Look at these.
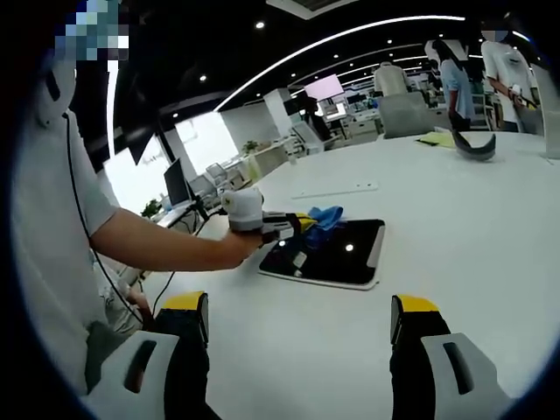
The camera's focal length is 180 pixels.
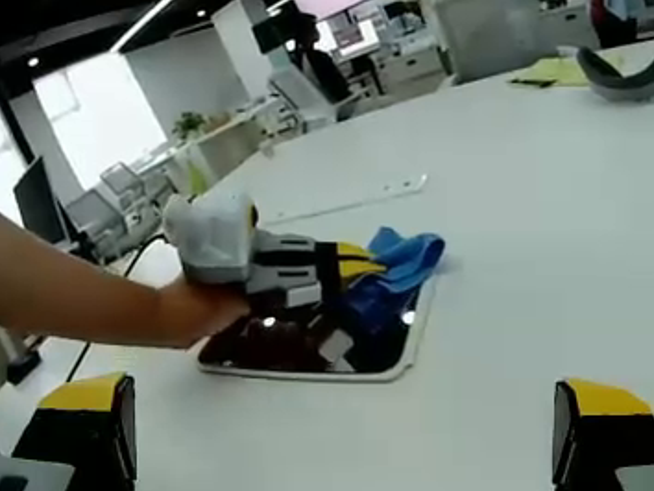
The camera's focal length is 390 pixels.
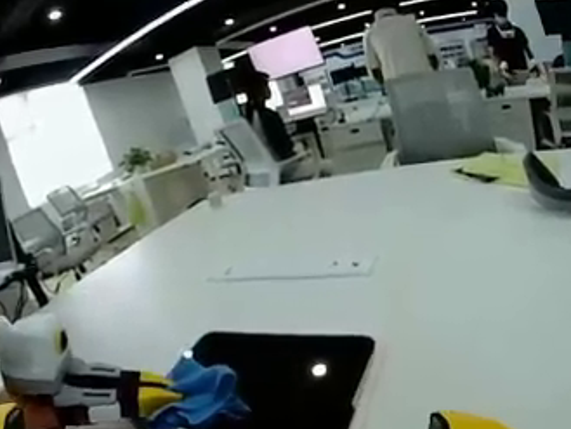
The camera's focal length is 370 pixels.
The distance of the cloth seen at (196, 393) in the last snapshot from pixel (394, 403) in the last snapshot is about 19.0 centimetres.
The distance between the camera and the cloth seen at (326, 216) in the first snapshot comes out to 39.6 centimetres.
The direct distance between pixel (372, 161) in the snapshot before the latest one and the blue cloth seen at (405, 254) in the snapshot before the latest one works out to 38.7 centimetres.
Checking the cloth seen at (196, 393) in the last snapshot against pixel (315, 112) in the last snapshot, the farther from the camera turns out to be pixel (315, 112) in the last snapshot.
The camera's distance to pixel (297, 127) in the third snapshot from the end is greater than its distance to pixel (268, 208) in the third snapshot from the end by 149.4 centimetres.
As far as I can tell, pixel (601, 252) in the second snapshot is 26.3 centimetres from the camera.
